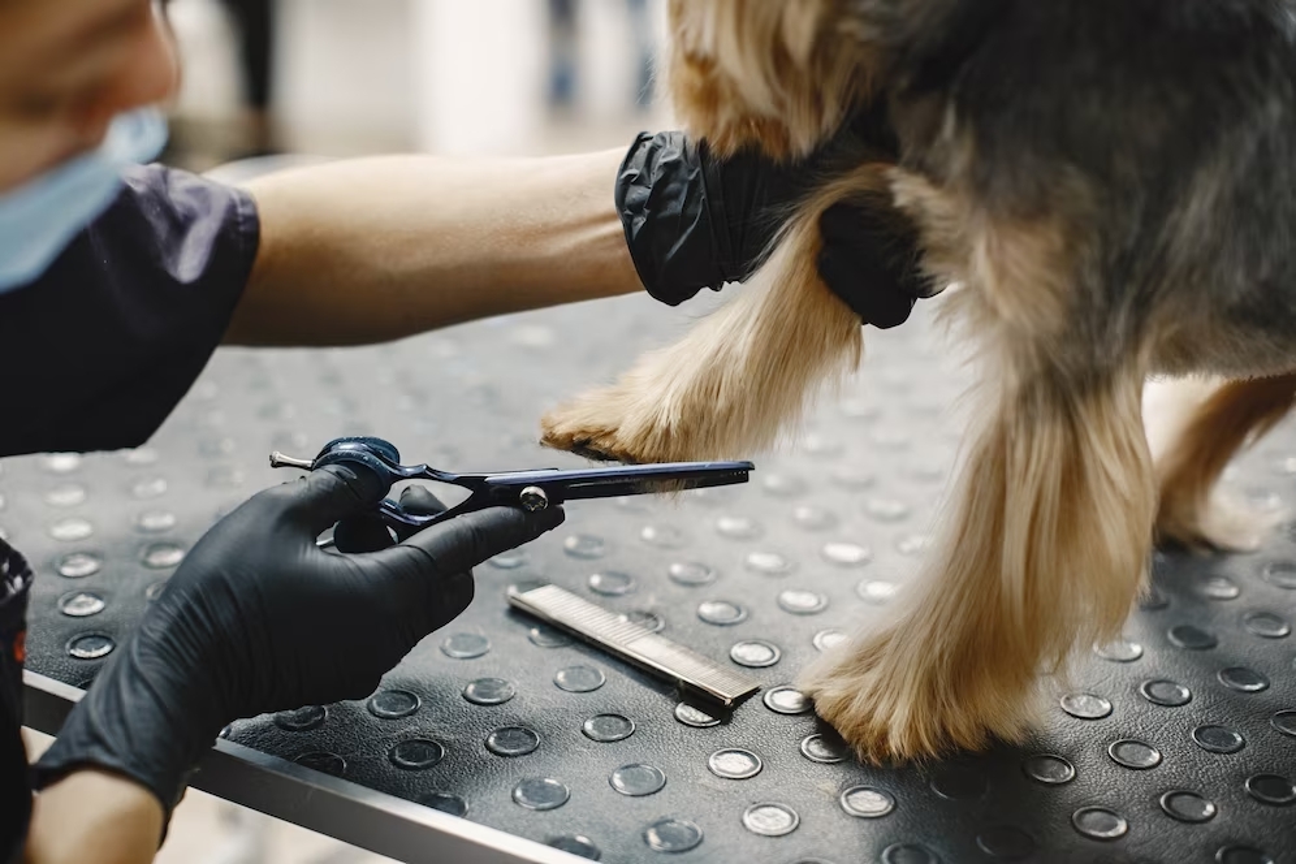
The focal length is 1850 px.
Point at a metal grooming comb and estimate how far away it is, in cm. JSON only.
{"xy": [634, 644], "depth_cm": 71.5}
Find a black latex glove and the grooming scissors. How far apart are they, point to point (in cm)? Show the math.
Black latex glove: pixel (273, 626), depth ≈ 62.4 cm
Grooming scissors: pixel (512, 483), depth ≈ 67.8 cm
Gap across the image ≈ 8.9 cm
Depth gap = 67.8 - 62.4 = 5.4 cm
Distance = √(gap across the image² + depth gap²) = √(8.9² + 5.4²) = 10.4 cm
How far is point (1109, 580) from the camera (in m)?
0.625
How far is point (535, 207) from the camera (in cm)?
80.0
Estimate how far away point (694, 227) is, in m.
0.719
